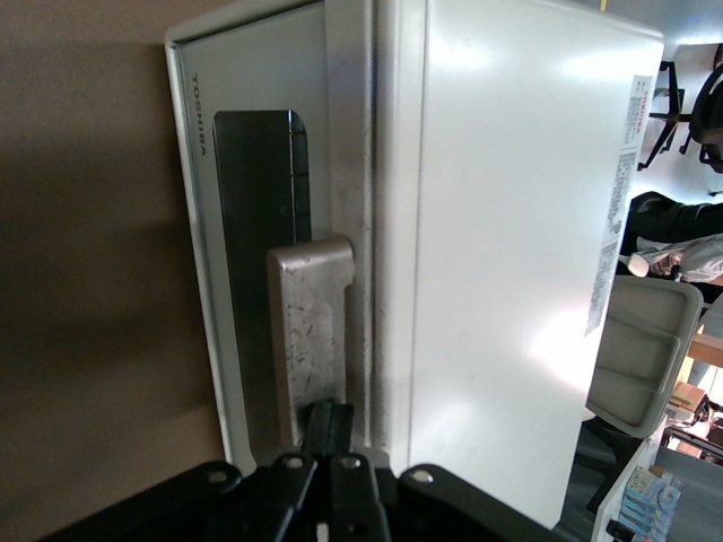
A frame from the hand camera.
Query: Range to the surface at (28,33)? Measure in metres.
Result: Roughly 0.219 m.
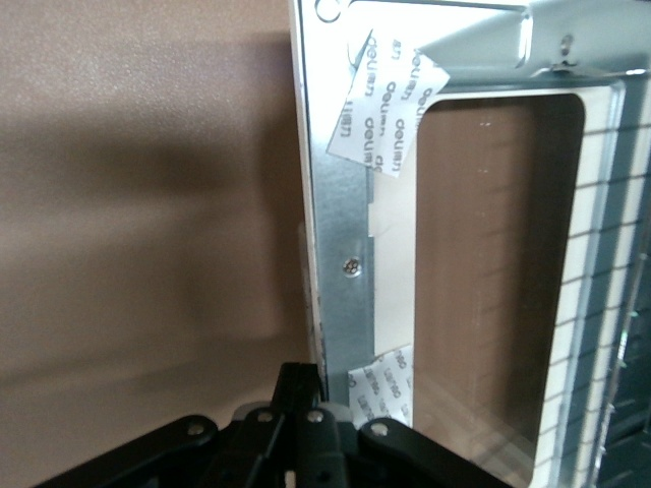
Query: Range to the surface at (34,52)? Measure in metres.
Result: Roughly 0.122 m.
